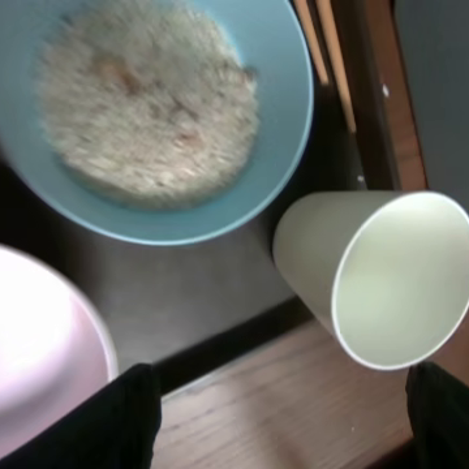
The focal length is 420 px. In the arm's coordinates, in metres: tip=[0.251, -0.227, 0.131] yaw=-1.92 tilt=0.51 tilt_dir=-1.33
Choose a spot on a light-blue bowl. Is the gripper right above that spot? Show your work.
Light-blue bowl: pixel (14, 21)
Spot straight below the gripper: (166, 257)
Offset right in the image ≈ -0.058 m
Offset up in the image ≈ 0.103 m
Image right, in the arm's axes = (cos(yaw), sin(yaw)) = (cos(-1.92), sin(-1.92)) = (-0.342, -0.940)
Image up, in the arm's axes = (-sin(yaw), cos(yaw)) = (0.940, -0.342)
Move = offset right × image right + offset up × image up = -0.058 × (-0.342, -0.940) + 0.103 × (0.940, -0.342) = (0.117, 0.019) m
New position = tip + move = (0.251, -0.227) + (0.117, 0.019) = (0.368, -0.208) m
Distance to move = √(0.117² + 0.019²) = 0.119 m
Lined up (within 0.02 m)? 0.119 ≥ 0.02, so no
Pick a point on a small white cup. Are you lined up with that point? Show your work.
Small white cup: pixel (377, 255)
Spot straight below the gripper: (166, 257)
Offset right in the image ≈ 0.103 m
Offset up in the image ≈ -0.001 m
Image right, in the arm's axes = (cos(yaw), sin(yaw)) = (cos(-1.92), sin(-1.92)) = (-0.342, -0.940)
Image up, in the arm's axes = (-sin(yaw), cos(yaw)) = (0.940, -0.342)
Move = offset right × image right + offset up × image up = 0.103 × (-0.342, -0.940) + (-0.001) × (0.940, -0.342) = (-0.036, -0.096) m
New position = tip + move = (0.251, -0.227) + (-0.036, -0.096) = (0.215, -0.323) m
Distance to move = √((-0.036)² + (-0.096)²) = 0.103 m
Lined up (within 0.02 m)? 0.103 ≥ 0.02, so no
